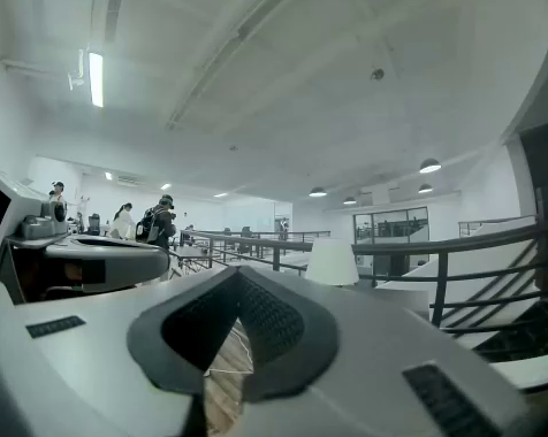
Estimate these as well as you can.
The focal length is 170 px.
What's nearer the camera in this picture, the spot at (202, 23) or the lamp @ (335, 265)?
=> Looking at the spot at (202, 23) and the lamp @ (335, 265), what sits nearer the lens is the lamp @ (335, 265).
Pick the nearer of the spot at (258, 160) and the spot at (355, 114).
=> Of the spot at (258, 160) and the spot at (355, 114), the camera is closer to the spot at (355, 114).
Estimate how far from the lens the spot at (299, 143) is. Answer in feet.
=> Along the camera's viewing axis, the spot at (299, 143) is 15.2 feet out.
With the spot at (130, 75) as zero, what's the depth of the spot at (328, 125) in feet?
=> The distance from the camera to the spot at (328, 125) exceeds that to the spot at (130, 75) by 7.3 feet.
